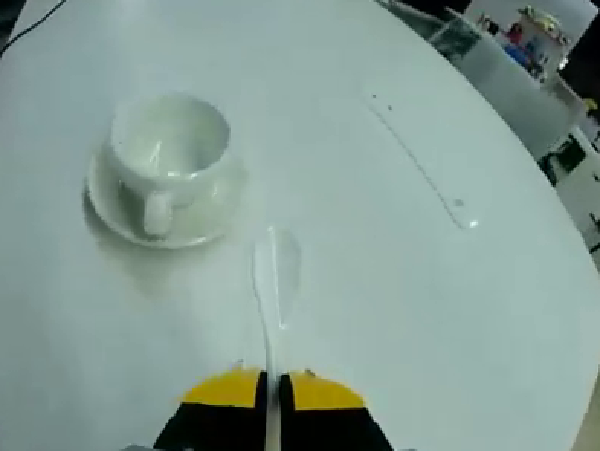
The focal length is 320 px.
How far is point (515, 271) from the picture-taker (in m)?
0.423

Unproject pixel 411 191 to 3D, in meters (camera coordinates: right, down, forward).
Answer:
(0.149, -0.044, 0.412)

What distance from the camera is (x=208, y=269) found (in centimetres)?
25.7

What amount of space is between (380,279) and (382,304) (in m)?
0.028

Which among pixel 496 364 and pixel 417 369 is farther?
pixel 496 364

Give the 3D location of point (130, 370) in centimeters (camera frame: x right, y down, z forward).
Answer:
(-11.9, 10.6, 19.2)

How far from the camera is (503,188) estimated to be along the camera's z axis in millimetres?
543

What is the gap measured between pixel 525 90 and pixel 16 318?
1.281 m

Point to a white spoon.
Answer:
[272, 294]

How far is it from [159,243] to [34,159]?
17.3 centimetres

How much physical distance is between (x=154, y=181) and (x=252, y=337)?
0.139 m

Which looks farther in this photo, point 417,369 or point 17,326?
point 417,369

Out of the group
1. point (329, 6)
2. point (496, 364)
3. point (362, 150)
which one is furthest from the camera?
point (329, 6)

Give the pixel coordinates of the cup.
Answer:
[168,153]

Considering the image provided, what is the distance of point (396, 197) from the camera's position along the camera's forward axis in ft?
1.288

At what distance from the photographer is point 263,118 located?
0.380 meters

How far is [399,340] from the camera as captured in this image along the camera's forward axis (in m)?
0.289

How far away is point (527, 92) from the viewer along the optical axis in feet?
2.661

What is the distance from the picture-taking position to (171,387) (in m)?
0.198

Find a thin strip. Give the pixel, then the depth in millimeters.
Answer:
(419, 156), 467 millimeters
